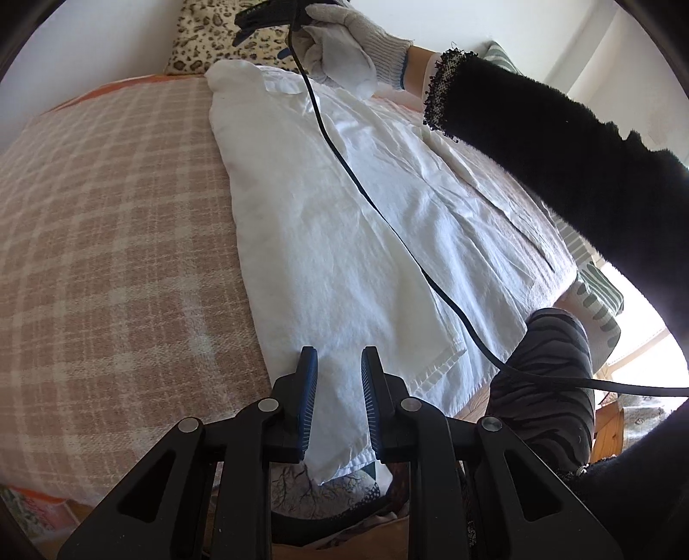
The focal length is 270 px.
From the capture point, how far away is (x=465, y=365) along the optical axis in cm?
16.8

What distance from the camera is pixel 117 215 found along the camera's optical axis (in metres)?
0.14

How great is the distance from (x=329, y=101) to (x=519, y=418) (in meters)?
0.49

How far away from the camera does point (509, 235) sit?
32.8 centimetres

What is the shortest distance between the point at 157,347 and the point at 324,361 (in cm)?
8.7

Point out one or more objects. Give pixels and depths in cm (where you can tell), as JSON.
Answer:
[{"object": "leopard-print cushion", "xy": [202, 38]}, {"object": "black fuzzy sleeve", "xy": [560, 172]}, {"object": "black cable", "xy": [361, 189]}, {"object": "plaid bedcover", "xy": [112, 241], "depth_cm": 12.7}, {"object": "dark striped trouser leg", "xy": [550, 370], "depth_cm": 19.6}]

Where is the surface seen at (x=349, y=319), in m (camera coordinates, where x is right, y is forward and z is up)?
(0.006, 0.144, -0.019)

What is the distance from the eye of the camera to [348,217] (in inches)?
7.25

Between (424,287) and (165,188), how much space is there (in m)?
0.20

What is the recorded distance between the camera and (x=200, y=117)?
0.778ft

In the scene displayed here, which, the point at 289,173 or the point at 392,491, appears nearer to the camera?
the point at 289,173

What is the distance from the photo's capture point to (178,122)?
0.22m

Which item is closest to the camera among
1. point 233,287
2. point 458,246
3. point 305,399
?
point 305,399

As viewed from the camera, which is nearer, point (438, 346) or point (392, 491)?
point (438, 346)

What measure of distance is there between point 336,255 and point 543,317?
0.814 ft

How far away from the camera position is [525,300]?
24.9 centimetres

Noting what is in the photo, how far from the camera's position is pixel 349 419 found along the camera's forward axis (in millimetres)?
117

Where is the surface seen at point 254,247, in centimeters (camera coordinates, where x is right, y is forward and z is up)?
(-4.9, 15.1, 2.2)
